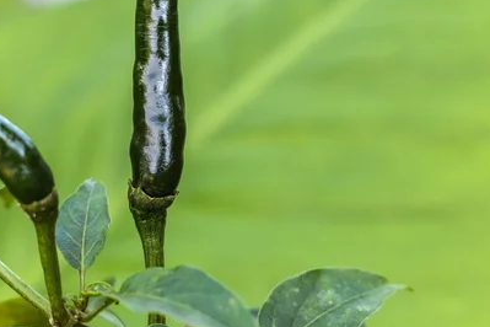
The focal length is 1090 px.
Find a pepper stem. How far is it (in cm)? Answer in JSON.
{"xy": [150, 230], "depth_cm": 18.3}
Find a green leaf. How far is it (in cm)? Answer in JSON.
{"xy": [195, 305], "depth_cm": 14.9}
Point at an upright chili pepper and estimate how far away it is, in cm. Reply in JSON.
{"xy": [157, 82], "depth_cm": 18.4}
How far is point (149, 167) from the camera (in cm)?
18.4
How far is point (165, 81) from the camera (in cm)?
18.4
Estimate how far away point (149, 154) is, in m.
0.18
